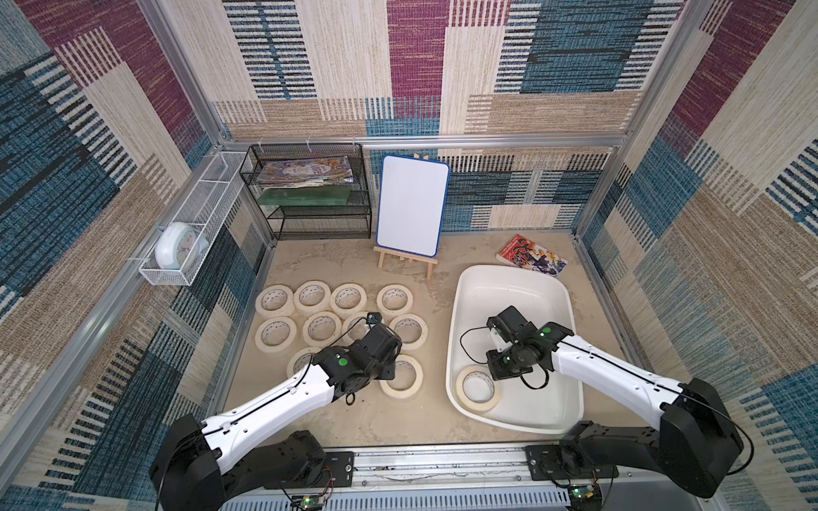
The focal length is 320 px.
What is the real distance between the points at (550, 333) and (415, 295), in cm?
51.3
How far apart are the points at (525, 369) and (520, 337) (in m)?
0.108
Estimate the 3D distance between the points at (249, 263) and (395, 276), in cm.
51.3
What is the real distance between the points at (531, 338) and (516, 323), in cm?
6.6
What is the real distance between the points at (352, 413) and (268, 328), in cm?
36.0
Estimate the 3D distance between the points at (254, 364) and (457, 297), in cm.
61.1
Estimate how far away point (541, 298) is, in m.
1.026
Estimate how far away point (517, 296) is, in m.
1.043
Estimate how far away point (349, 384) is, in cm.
54.8
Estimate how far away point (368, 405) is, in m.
0.846
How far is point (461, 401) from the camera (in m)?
0.809
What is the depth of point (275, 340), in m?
0.965
